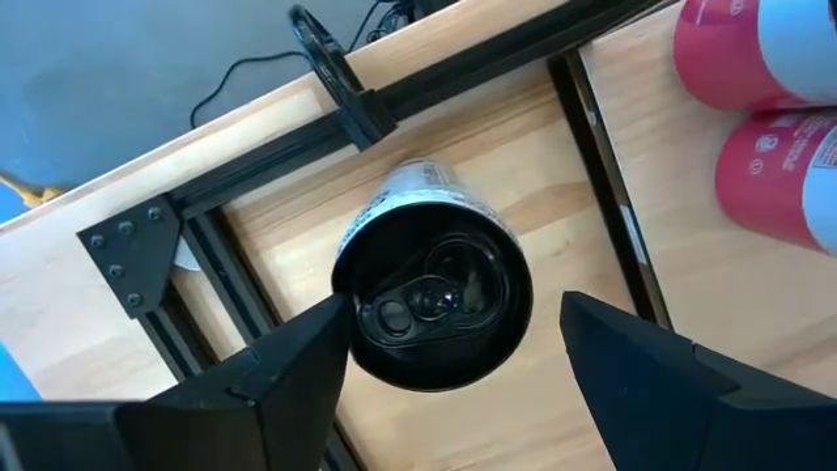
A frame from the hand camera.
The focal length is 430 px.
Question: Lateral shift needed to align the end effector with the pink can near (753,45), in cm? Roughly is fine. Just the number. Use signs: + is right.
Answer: +11

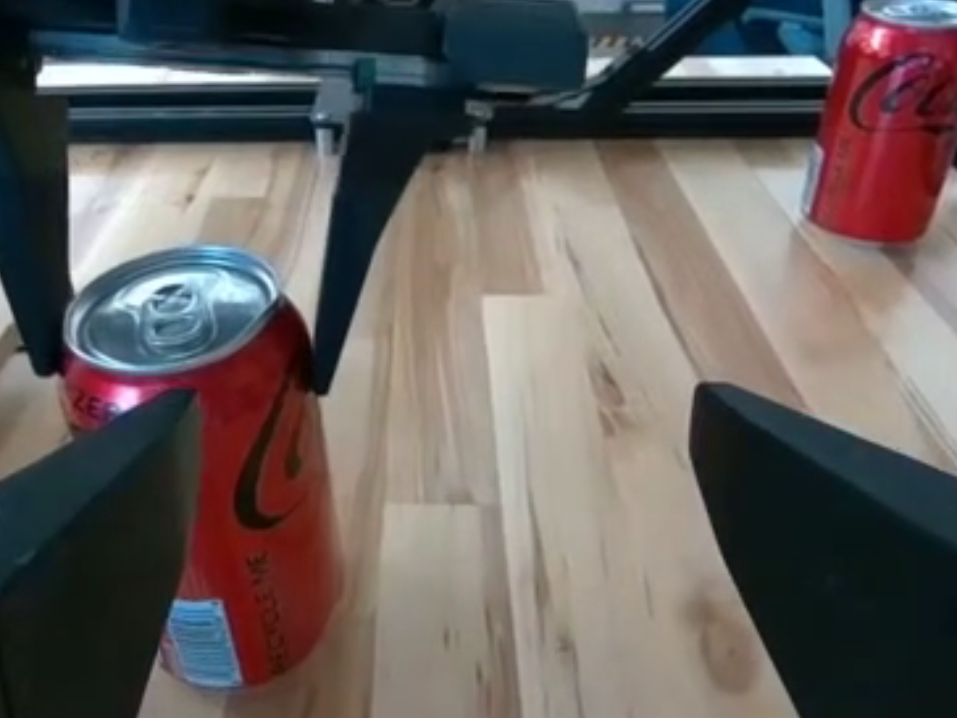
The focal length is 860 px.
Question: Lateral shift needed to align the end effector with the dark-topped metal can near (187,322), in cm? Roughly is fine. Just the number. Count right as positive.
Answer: -6

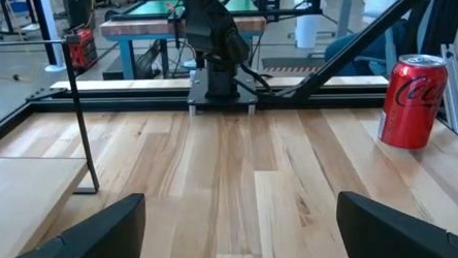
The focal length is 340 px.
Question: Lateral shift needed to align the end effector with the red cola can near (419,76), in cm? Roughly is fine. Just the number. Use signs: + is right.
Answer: +25

